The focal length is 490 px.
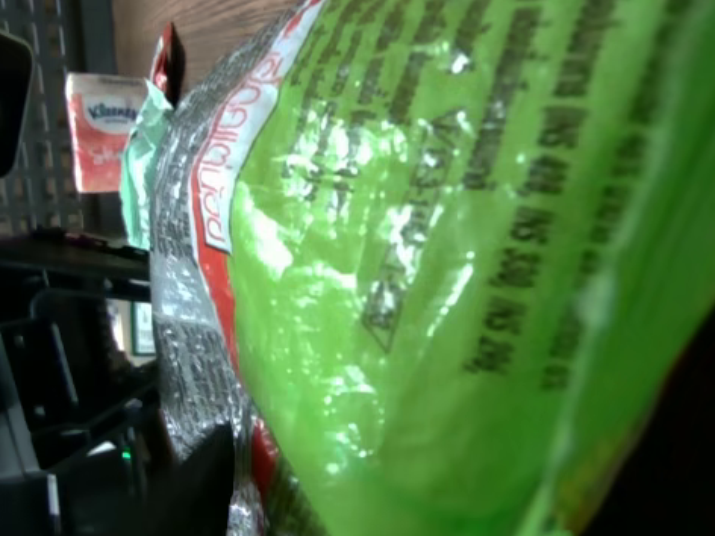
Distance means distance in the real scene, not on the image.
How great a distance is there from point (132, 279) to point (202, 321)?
0.179 feet

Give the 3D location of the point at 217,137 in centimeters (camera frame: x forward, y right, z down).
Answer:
(7.9, -2.3, -2.1)

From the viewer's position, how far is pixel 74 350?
138 millimetres

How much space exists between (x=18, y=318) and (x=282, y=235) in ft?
0.319

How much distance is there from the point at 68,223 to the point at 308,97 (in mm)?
541

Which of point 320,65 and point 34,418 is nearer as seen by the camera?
point 320,65

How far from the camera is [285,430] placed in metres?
0.070

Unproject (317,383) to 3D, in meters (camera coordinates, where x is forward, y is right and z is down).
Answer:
(0.065, -0.005, 0.015)

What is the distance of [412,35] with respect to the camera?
6.1 centimetres

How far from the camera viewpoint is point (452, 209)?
5.4 cm

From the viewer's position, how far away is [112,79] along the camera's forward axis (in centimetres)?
28.9

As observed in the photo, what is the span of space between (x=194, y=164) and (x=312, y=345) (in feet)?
0.127

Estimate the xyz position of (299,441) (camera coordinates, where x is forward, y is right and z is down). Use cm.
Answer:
(6.8, -0.8, 2.4)

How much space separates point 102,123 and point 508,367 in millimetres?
307

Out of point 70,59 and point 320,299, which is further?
point 70,59

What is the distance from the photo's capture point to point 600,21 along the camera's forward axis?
50 mm

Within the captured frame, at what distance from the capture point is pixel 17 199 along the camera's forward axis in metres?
0.483

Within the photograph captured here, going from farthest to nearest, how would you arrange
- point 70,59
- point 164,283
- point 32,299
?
point 70,59 > point 32,299 > point 164,283

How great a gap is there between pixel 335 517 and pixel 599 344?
0.132ft

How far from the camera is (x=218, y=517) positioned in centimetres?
7.5

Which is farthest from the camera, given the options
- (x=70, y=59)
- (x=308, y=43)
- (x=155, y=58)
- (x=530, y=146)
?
(x=70, y=59)

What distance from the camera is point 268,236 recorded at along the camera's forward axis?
0.227ft

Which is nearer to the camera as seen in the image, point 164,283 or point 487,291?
point 487,291
